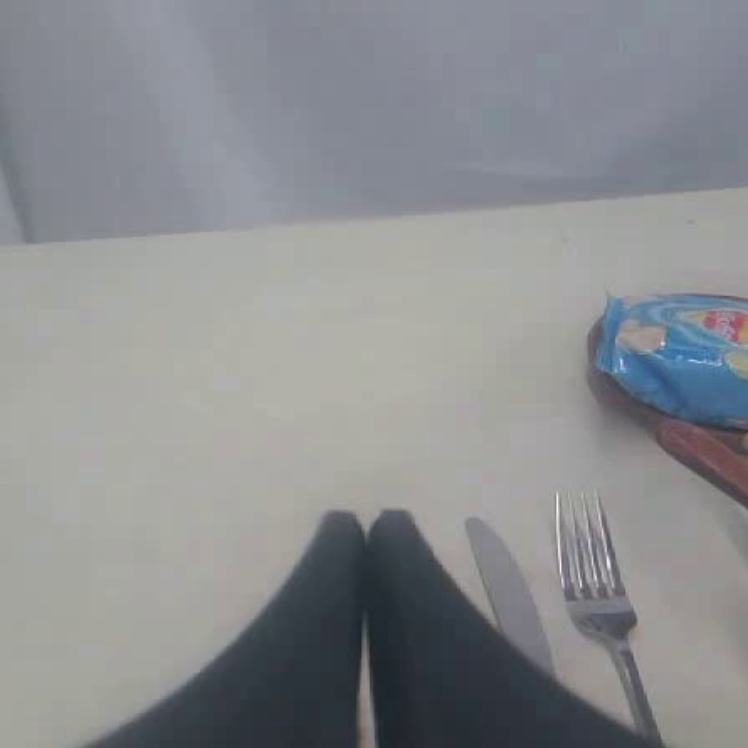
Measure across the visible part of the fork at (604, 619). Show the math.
Actual size ~ 2.5 cm
Edges: (578, 628), (635, 611)
Apparent size = sqrt((635 - 578)**2 + (628 - 611)**2) = 59 px
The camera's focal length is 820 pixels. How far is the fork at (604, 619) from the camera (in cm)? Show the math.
Depth = focal length * actual size / apparent size = 820 * 2.5 / 59 = 34.7 cm
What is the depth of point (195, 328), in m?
0.56
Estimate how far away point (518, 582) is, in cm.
35.4
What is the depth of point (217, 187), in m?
0.79
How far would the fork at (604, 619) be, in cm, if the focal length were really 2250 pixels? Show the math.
Depth = focal length * actual size / apparent size = 2250 * 2.5 / 59 = 95.3 cm
